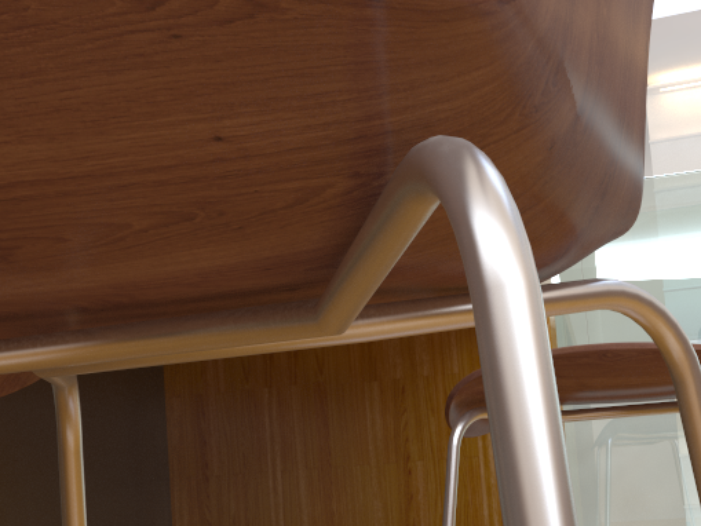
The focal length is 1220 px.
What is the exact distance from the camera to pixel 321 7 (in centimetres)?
23

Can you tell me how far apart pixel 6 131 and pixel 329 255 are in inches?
4.5

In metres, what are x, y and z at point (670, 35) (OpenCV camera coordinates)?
(1.88, -1.33, 7.41)

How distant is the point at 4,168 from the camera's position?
0.85 ft

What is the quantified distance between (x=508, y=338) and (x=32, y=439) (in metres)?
1.74

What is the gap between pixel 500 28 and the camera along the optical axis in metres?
0.27

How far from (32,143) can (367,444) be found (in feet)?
6.16

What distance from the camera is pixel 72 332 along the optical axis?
1.32ft

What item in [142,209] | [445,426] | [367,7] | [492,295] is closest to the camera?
[492,295]

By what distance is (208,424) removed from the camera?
221 cm

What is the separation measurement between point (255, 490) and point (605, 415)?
1.00 m

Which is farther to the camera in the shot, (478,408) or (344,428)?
(344,428)

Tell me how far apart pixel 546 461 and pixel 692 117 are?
327 inches

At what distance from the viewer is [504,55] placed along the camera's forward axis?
0.92ft

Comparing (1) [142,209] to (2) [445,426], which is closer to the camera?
(1) [142,209]

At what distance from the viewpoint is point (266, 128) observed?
0.84ft

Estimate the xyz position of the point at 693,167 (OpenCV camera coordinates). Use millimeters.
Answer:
(2229, -615, 8115)

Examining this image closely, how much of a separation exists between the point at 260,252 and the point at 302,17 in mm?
103

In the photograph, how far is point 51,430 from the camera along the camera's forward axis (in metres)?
1.90

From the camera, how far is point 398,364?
2095mm

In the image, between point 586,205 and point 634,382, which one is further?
point 634,382

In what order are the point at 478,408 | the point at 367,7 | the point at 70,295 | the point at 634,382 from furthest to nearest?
the point at 478,408
the point at 634,382
the point at 70,295
the point at 367,7

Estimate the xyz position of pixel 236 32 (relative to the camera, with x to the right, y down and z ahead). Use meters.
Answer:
(-0.02, -0.04, 0.23)
